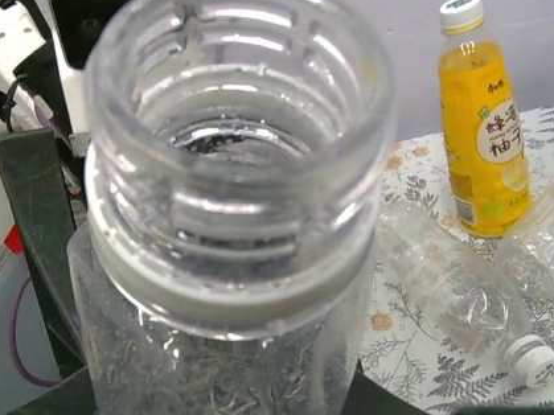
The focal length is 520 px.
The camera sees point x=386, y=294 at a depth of 511 millimetres.
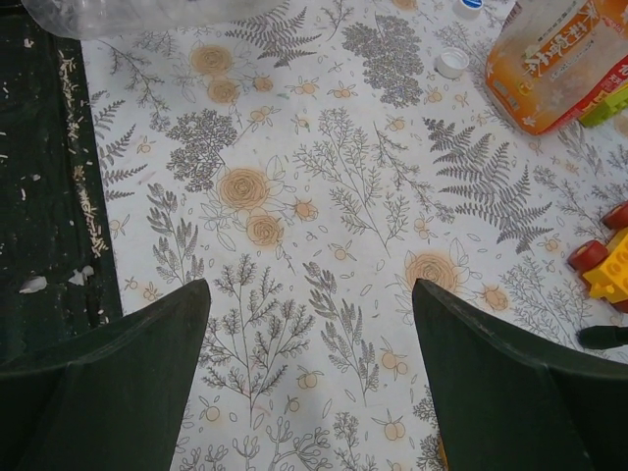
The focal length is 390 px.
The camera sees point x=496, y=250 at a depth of 332 millimetres.
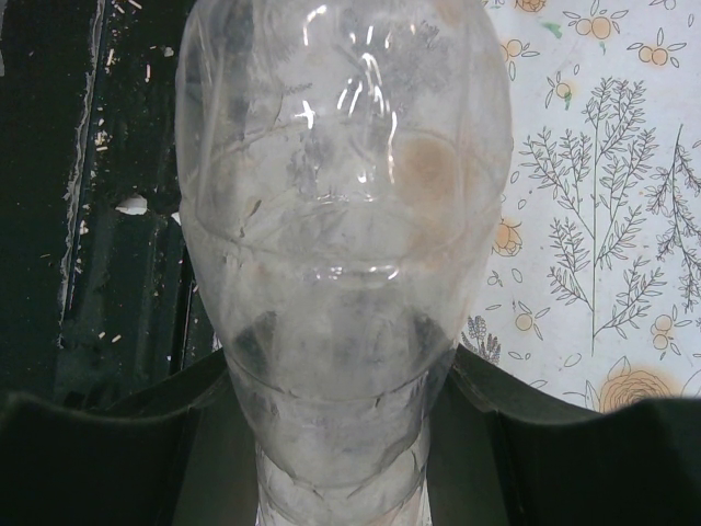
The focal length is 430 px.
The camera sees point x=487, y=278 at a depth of 235 millimetres.
